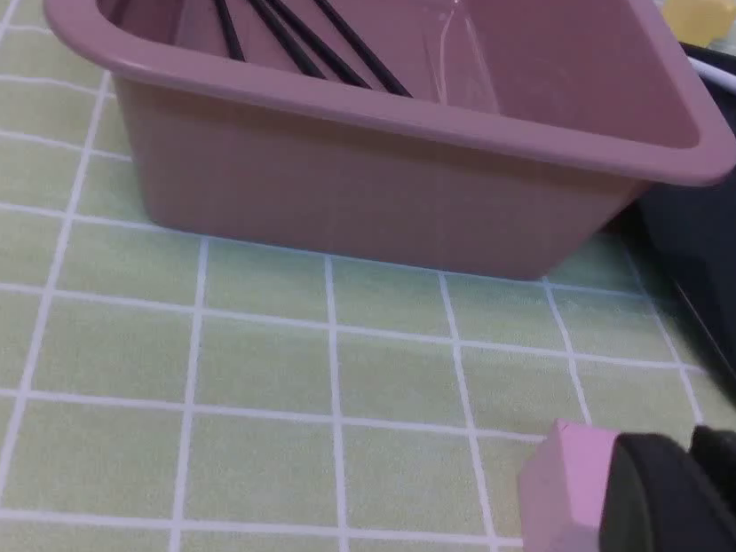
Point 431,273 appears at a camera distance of 0.323 m.
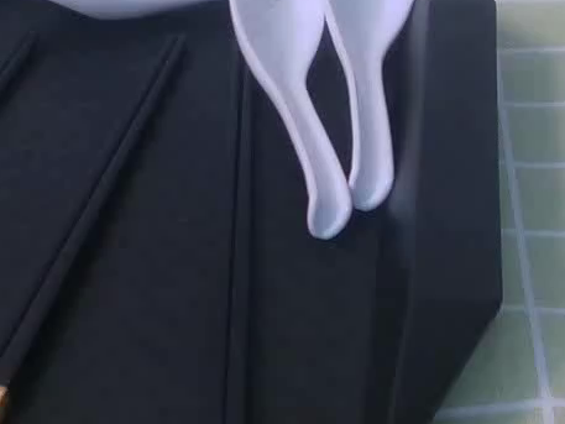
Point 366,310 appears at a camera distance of 0.352 m.
